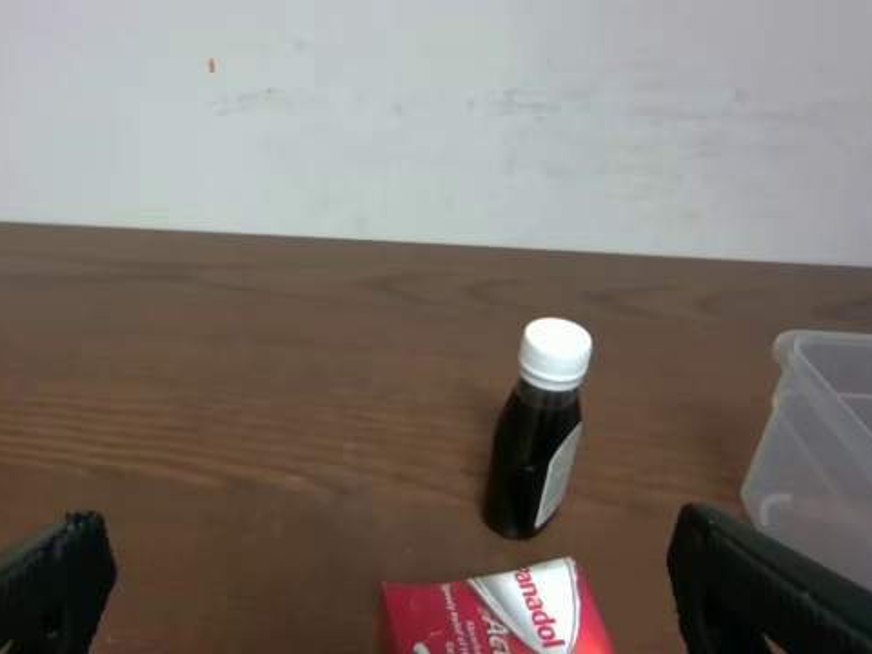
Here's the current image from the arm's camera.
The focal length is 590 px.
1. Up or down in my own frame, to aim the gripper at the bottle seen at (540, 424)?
Down.
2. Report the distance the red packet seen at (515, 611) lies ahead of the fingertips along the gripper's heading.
3.4 inches.
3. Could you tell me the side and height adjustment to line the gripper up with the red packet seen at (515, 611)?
2.1 inches right, 5.0 inches down.
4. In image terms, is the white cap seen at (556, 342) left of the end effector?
No.
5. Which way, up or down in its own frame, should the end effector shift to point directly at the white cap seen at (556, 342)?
Down.
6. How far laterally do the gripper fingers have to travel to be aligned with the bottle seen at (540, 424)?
2.9 inches right.
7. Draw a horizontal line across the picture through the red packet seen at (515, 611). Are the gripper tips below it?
No.
